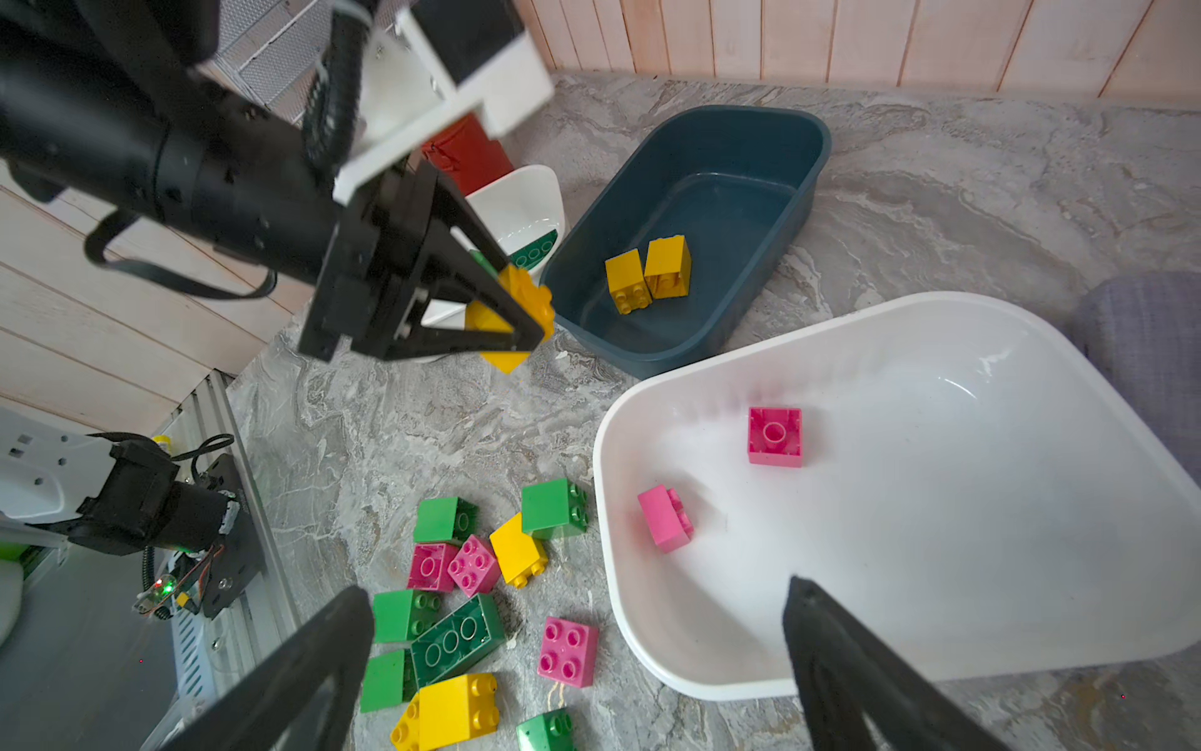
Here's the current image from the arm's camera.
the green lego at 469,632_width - 3.9 cm.
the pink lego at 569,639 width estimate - 3.5 cm.
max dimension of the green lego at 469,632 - 7.1 cm.
